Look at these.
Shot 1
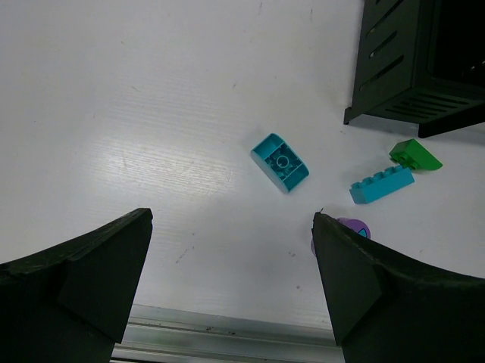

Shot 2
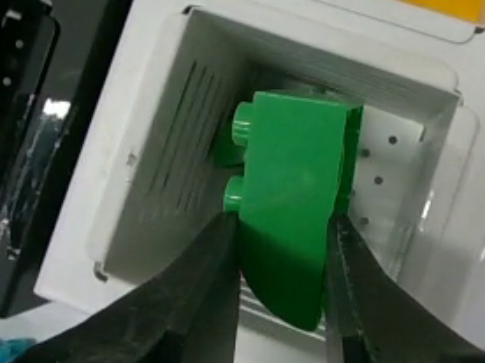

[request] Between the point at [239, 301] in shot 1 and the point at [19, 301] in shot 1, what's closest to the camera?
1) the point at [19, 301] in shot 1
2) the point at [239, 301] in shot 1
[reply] 1) the point at [19, 301] in shot 1
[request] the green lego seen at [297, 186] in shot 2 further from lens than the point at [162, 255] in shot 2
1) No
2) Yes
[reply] 1) No
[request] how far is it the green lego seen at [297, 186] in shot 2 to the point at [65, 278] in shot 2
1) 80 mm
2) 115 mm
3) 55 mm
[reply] 1) 80 mm
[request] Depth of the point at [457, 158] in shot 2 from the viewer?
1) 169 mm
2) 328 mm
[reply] 1) 169 mm
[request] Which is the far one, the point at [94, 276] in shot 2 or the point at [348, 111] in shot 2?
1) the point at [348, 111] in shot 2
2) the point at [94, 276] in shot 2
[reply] 2) the point at [94, 276] in shot 2
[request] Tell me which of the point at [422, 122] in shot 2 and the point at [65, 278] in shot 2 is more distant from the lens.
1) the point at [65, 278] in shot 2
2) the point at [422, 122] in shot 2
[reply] 2) the point at [422, 122] in shot 2
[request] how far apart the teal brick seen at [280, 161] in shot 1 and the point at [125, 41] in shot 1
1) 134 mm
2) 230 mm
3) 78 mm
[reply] 2) 230 mm
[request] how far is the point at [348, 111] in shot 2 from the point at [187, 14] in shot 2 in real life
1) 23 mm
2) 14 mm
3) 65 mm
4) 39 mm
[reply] 3) 65 mm
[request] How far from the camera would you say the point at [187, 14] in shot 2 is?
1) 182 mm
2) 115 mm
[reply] 1) 182 mm
